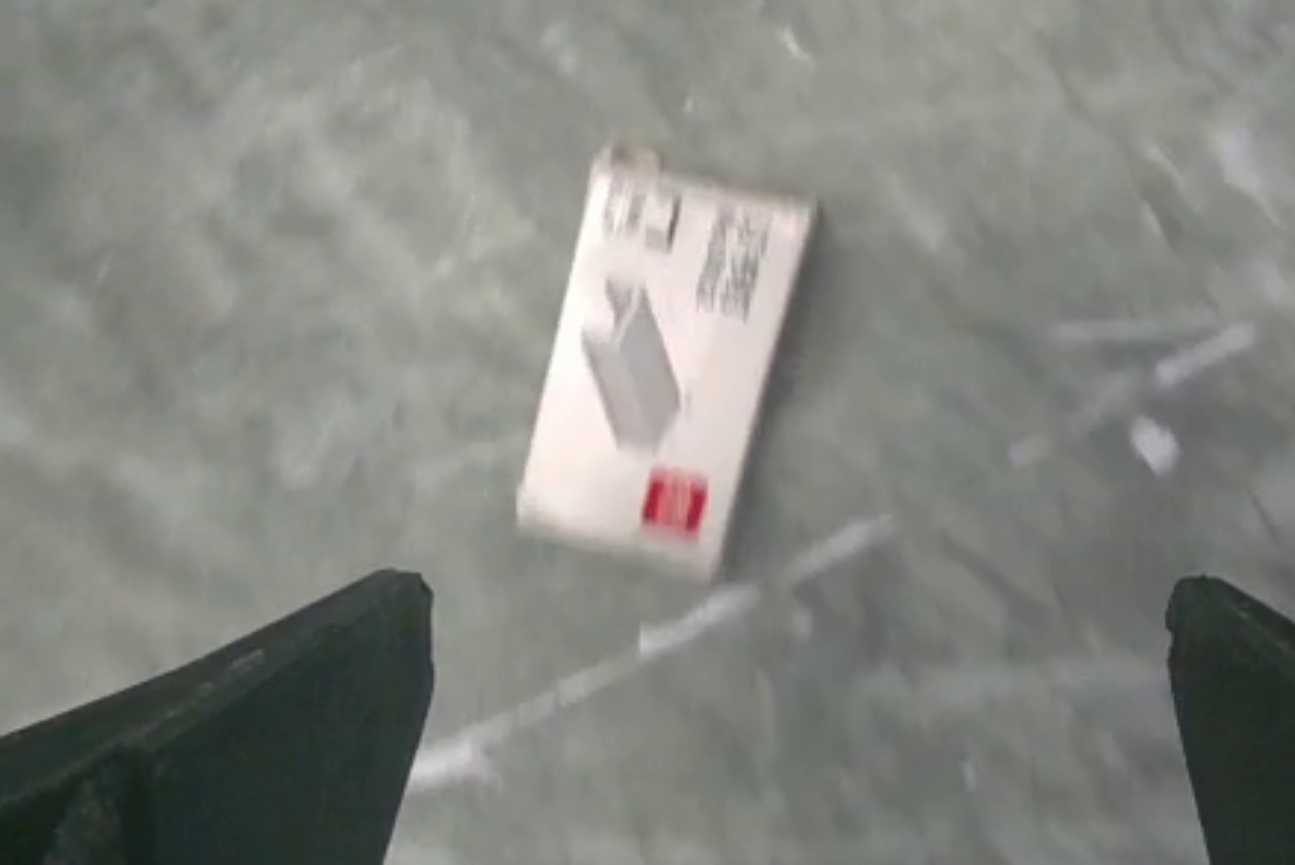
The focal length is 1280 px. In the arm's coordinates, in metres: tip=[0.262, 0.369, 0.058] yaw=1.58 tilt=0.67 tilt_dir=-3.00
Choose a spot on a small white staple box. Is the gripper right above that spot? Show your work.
Small white staple box: at (691, 249)
Spot straight below the gripper: (839, 491)
Error right in the image ≈ -0.019 m
Error up in the image ≈ 0.038 m
Image right, in the arm's axes = (cos(yaw), sin(yaw)) = (cos(1.58), sin(1.58)) = (-0.009, 1.000)
Image up, in the arm's axes = (-sin(yaw), cos(yaw)) = (-1.000, -0.009)
Move = error right × image right + error up × image up = -0.019 × (-0.009, 1.000) + 0.038 × (-1.000, -0.009) = (-0.038, -0.019) m
New position = tip + move = (0.262, 0.369) + (-0.038, -0.019) = (0.224, 0.350) m
Length of the move = √((-0.038)² + (-0.019)²) = 0.042 m
Lined up (within 0.02 m)? 0.042 ≥ 0.02, so no
